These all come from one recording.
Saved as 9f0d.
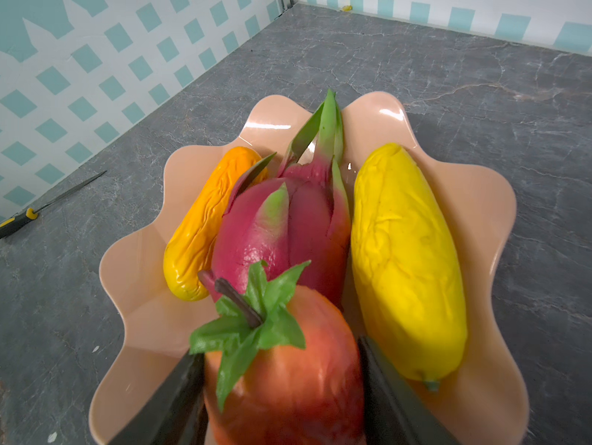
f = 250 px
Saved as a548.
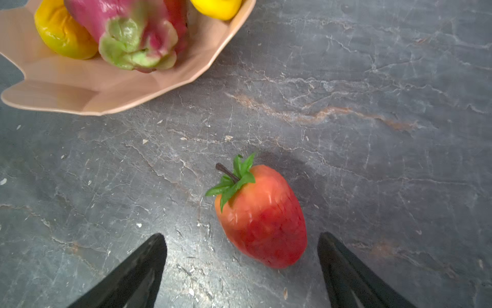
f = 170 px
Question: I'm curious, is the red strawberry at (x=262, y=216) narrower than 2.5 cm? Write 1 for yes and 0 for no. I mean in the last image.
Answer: 0

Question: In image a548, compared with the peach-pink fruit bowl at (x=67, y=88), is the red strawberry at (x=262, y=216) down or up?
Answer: down

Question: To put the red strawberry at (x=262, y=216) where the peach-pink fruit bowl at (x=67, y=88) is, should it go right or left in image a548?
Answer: left

